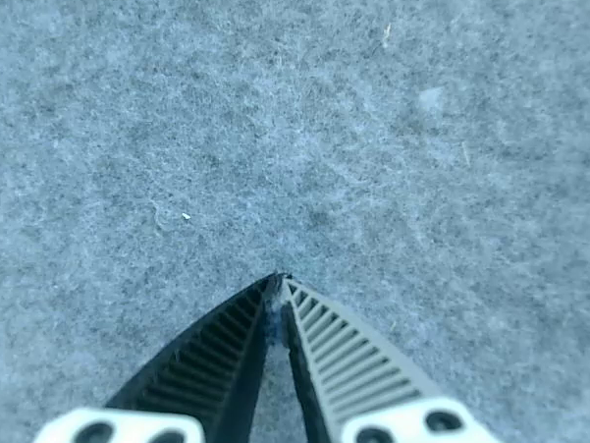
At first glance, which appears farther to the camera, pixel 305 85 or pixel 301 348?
pixel 305 85

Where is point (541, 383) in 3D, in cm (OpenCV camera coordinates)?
(6.6, 4.4, 11.9)

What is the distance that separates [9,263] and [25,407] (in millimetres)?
46

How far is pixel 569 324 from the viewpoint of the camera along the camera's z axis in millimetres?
119

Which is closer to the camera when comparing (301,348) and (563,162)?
(301,348)

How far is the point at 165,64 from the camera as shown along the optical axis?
0.465 feet

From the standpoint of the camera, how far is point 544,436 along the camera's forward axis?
0.12 meters

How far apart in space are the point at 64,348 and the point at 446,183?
128mm

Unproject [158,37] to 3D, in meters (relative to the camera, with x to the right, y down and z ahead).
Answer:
(-0.043, -0.058, 0.142)

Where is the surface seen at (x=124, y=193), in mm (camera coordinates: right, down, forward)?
(-54, -9, 142)

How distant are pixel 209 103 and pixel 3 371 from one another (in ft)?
0.36

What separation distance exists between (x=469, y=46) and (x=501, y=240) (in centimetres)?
5.5

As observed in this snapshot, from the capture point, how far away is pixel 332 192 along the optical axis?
13.0 centimetres

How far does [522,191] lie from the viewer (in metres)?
0.12

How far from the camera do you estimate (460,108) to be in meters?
0.13

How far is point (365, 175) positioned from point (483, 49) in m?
0.05

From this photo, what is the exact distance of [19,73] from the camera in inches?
5.89

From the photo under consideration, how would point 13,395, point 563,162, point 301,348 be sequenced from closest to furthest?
point 301,348
point 563,162
point 13,395

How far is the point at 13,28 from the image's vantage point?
150 mm

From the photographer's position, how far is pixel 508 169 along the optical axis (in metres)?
0.12

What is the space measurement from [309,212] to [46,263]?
0.287 ft

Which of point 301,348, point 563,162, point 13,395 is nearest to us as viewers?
point 301,348

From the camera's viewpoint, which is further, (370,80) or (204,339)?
(370,80)
